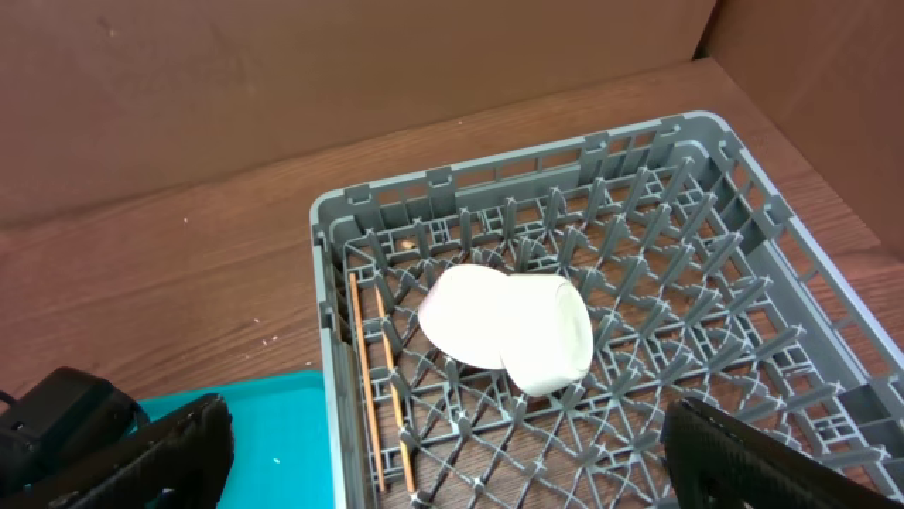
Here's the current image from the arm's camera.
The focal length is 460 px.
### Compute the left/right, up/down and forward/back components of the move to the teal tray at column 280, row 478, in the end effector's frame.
left 171 mm, down 327 mm, forward 251 mm

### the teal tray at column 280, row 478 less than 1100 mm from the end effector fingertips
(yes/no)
yes

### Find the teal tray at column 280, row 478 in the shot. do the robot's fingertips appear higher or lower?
higher

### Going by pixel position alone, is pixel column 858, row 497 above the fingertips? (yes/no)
no

